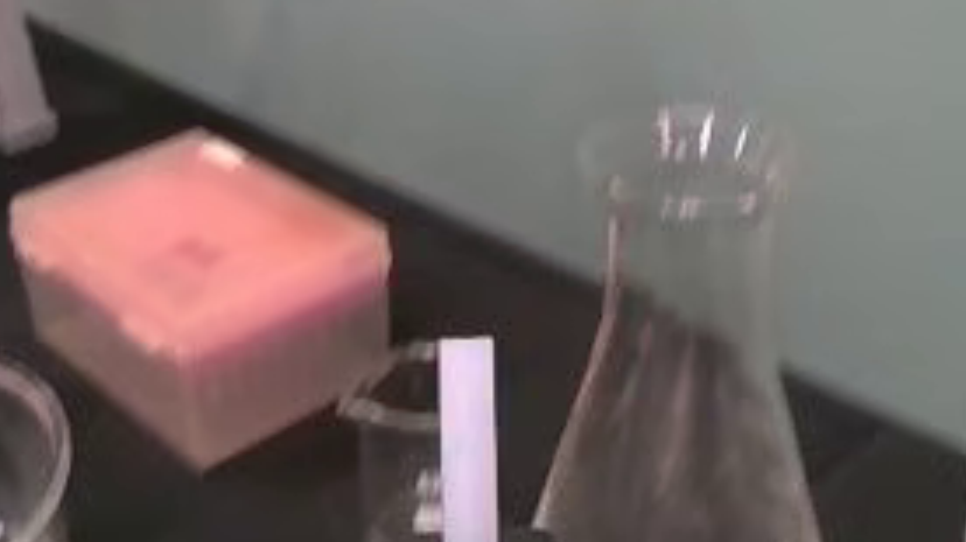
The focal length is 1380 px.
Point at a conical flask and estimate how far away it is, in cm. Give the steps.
Pixel: (677, 508)
Endpoints: (551, 471), (793, 437)
Span in pixels = √((793 − 551)² + (471 − 437)²) = 244 px
Actual span ≈ 5.5 cm
Depth = focal length × actual span / span in pixels = 1380 × 5.5 / 244 = 31.1 cm
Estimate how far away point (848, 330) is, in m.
0.786
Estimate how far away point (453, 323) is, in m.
0.512
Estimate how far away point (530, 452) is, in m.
0.441
